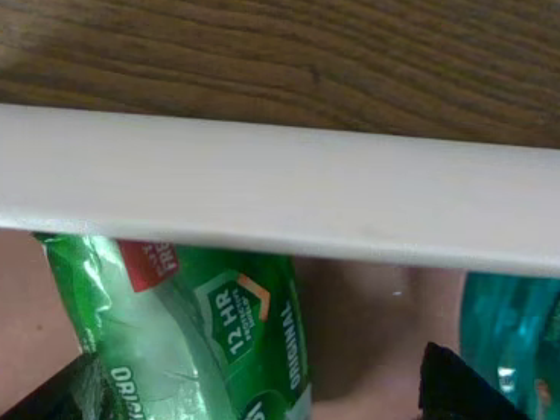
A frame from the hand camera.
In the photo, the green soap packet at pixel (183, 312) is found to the left of the gripper.
